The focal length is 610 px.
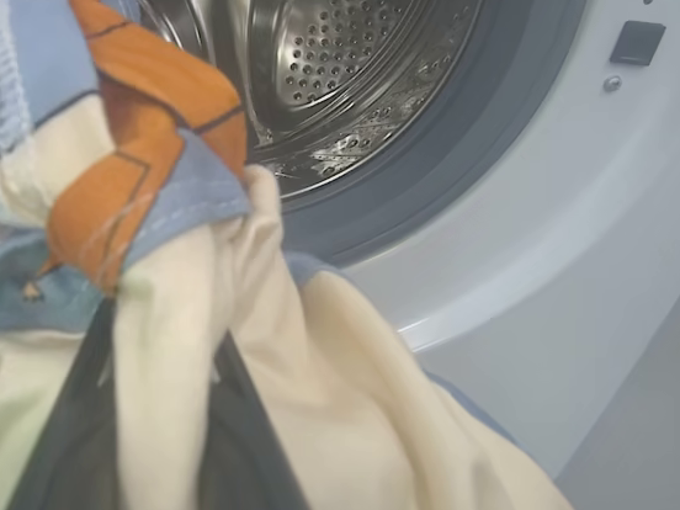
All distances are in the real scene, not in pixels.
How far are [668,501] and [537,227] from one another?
446 millimetres

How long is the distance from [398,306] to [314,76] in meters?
0.305

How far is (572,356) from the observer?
0.450 m

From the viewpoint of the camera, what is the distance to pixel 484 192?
0.374m

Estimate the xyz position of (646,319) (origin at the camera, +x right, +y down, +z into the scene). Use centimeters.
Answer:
(18.3, 3.8, 44.1)

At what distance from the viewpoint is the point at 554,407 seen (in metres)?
0.481

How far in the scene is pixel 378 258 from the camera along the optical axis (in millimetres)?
390

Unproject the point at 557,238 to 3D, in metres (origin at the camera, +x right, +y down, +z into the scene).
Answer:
(0.119, -0.011, 0.392)

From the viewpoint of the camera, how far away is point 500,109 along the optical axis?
0.339 m

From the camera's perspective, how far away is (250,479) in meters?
0.071

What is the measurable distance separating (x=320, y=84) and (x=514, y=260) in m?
0.310

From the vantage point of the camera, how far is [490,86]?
33.6 cm

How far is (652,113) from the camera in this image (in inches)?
14.00

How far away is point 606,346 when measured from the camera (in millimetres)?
451

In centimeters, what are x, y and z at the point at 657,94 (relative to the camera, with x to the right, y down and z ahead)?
(15.6, -8.3, 35.1)

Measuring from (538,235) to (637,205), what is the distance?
51 mm

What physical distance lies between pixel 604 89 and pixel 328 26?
31.9 cm

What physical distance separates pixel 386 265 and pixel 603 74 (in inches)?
5.97
